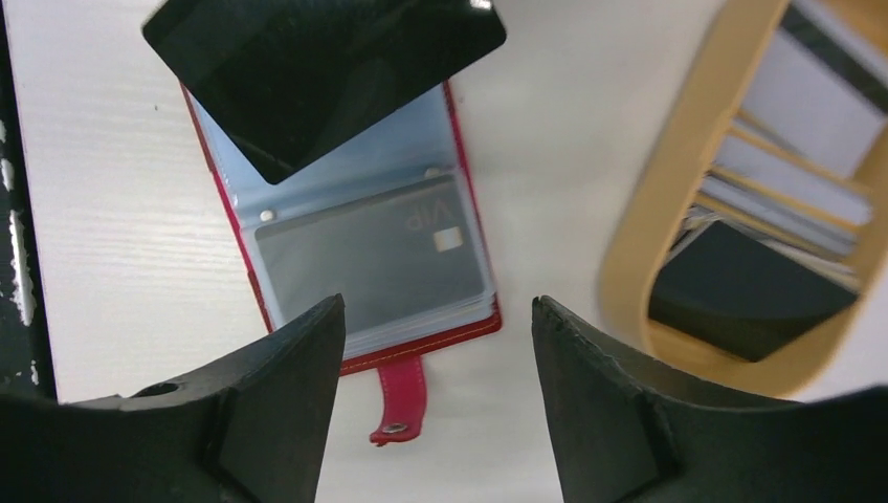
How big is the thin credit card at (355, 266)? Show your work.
Physical span ≈ 8.5 cm
Endpoints: (273, 290), (471, 233)
Apparent span = √((471 - 273)² + (290 - 233)²) = 206 px
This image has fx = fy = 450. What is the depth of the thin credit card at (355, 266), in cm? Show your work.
Depth = focal length × physical span / apparent span = 450 × 8.5 / 206 = 18.6 cm
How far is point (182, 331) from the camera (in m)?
0.20
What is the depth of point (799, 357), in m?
0.20
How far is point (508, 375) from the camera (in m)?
0.22
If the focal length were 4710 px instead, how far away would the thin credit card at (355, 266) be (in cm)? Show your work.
Depth = focal length × physical span / apparent span = 4710 × 8.5 / 206 = 194.3 cm
